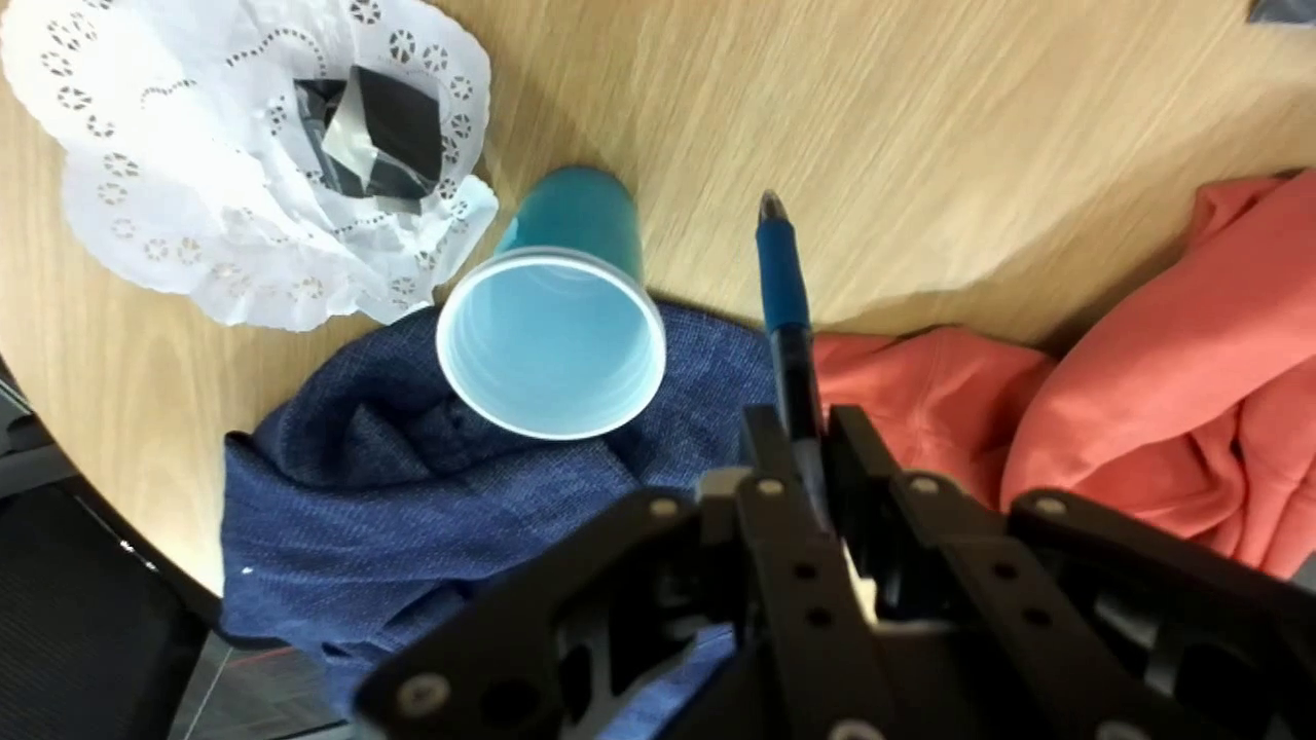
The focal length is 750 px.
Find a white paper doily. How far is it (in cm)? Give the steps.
Position in the image: (148, 78)
Edges: (67, 164), (474, 164)
Size in the image = 474 − 67 = 407 px
True size ≈ 19.1 cm
Depth = focal length × true size / size in the image = 750 × 19.1 / 407 = 35.2 cm
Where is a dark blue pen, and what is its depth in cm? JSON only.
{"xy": [778, 258], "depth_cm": 19.9}
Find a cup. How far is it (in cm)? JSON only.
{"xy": [550, 340], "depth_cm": 36.7}
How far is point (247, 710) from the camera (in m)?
2.037
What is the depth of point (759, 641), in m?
0.093
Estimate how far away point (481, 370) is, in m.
0.334
